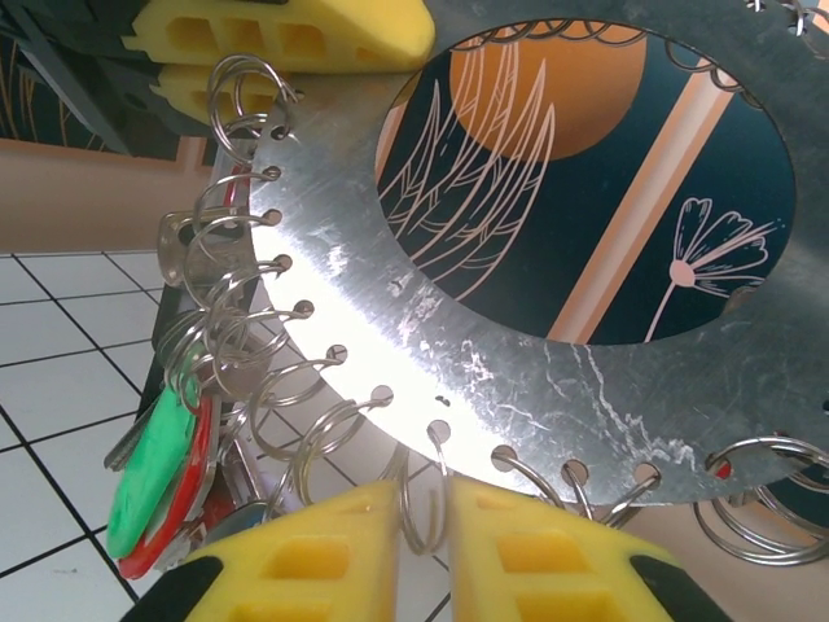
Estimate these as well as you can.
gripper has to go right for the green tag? no
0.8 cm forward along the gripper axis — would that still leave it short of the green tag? yes
